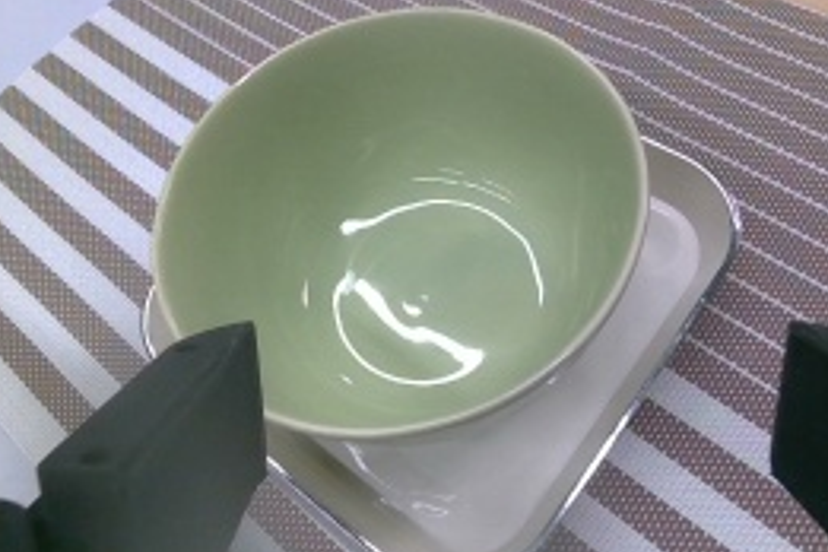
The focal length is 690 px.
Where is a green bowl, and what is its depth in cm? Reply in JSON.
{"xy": [401, 217], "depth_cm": 23.2}
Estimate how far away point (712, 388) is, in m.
0.204
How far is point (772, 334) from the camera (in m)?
0.208
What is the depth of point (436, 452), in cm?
20.5
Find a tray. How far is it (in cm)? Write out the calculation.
Pixel: (448, 502)
Opposite edges: (346, 531), (737, 237)
Apparent size = sqrt((737 - 346)^2 + (531 - 237)^2) = 489 px
Physical size ≈ 14.1 cm
Distance = focal length * physical size / apparent size = 690 * 14.1 / 489 = 19.9 cm
